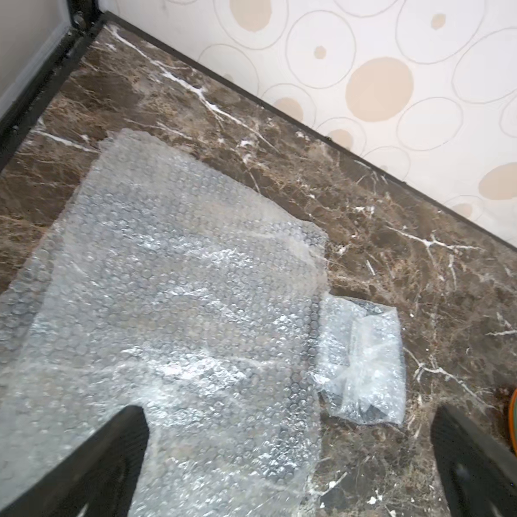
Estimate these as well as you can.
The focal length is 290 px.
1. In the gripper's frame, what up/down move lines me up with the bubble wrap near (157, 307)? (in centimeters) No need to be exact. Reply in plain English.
Go 10 cm down.
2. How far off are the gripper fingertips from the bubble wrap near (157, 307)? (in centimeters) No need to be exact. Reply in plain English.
26 cm away.
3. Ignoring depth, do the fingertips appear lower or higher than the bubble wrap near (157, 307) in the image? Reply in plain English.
In the image, the fingertips appear lower than the bubble wrap near (157, 307).
